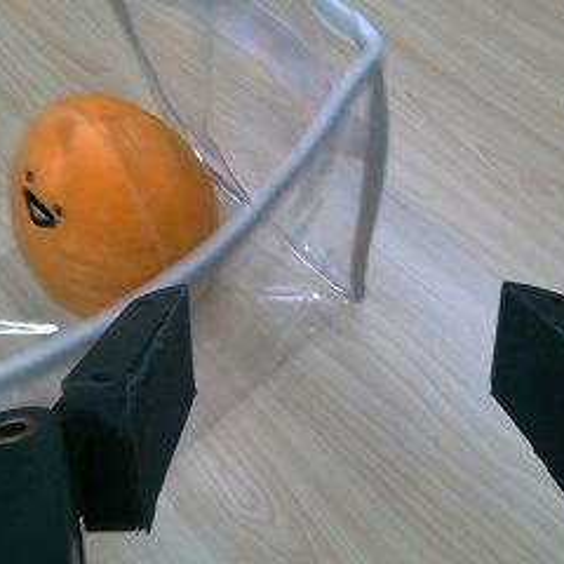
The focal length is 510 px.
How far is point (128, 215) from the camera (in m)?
0.248
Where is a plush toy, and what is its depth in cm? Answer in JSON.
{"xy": [116, 212], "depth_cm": 24.7}
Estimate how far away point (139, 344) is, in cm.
7.8
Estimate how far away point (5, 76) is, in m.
0.437
